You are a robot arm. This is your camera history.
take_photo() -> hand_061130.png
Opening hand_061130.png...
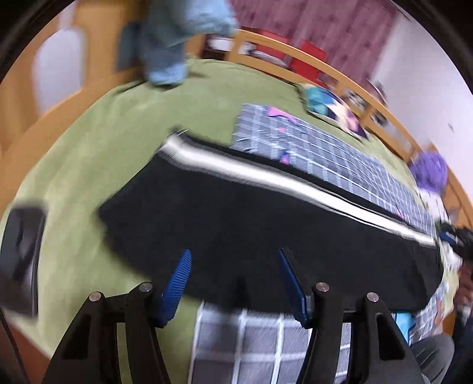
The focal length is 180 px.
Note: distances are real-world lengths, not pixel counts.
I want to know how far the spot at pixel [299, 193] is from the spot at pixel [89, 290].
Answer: 0.303 m
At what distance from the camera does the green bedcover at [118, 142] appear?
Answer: 0.244 m
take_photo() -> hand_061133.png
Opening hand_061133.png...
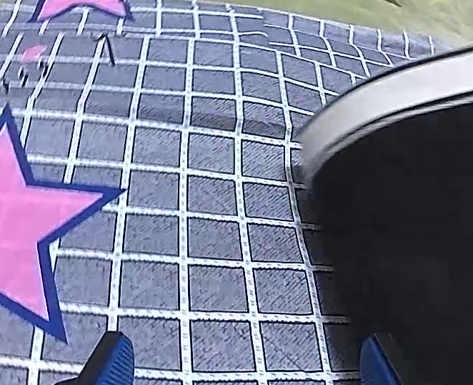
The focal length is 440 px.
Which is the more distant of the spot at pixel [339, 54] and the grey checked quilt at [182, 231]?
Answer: the spot at pixel [339, 54]
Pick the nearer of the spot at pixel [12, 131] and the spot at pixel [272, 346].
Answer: the spot at pixel [272, 346]
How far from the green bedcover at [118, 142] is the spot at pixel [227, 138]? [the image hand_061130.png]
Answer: 0.199 m
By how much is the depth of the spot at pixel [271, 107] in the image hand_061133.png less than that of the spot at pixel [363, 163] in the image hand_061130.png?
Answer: 0.132 m
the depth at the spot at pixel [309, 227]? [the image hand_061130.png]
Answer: 0.237 m
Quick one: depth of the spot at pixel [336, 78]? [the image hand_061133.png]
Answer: 0.435 m
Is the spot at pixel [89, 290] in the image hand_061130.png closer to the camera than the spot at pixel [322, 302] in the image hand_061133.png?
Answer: yes
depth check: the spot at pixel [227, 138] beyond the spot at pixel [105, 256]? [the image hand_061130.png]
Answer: yes
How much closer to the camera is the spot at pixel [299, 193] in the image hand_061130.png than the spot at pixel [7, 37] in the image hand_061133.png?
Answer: 0.103 m
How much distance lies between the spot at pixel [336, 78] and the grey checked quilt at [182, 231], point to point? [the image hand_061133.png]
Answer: 0.250 m
